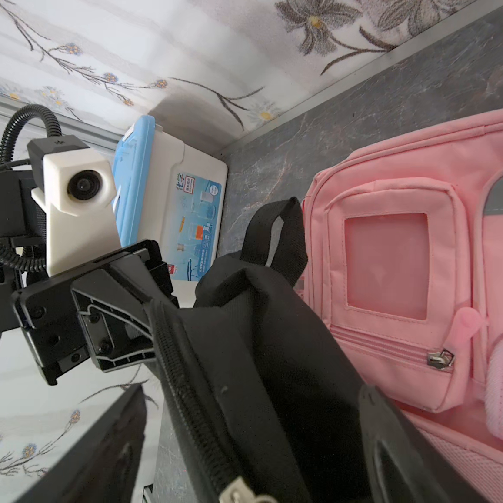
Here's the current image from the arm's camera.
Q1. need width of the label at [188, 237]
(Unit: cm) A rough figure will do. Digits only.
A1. 11

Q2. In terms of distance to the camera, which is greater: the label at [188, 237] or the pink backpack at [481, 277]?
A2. label

